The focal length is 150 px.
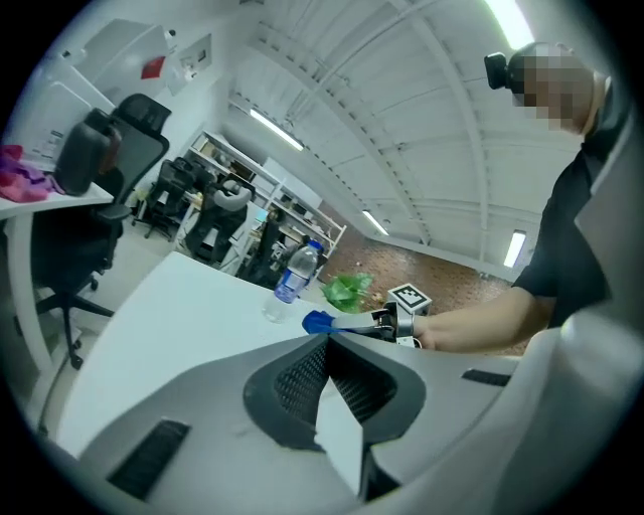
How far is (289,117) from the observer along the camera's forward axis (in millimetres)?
2265

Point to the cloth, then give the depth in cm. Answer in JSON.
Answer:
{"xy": [319, 323], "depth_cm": 25.3}

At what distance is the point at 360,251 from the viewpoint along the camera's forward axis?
5316 millimetres

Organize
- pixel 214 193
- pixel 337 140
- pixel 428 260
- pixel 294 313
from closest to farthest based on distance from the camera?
pixel 294 313
pixel 214 193
pixel 337 140
pixel 428 260

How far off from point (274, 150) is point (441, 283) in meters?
5.238

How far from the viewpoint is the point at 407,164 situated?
2.066 metres

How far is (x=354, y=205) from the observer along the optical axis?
13.639ft

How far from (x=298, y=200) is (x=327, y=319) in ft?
10.991

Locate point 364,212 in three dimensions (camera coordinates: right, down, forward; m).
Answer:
(1.023, -1.081, 3.641)

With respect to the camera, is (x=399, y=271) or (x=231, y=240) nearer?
(x=231, y=240)

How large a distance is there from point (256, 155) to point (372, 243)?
4.493 meters

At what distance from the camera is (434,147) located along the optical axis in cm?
148.1

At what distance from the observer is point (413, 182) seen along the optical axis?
2.355 m

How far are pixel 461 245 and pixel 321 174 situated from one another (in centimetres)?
390.5

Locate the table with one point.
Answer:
(152, 313)

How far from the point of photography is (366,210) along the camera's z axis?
3.618 m

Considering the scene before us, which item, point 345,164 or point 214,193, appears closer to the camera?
point 214,193

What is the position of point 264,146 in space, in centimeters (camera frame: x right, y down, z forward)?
(-146.1, -268.8, 309.5)

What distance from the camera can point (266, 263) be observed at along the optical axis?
1.339 m
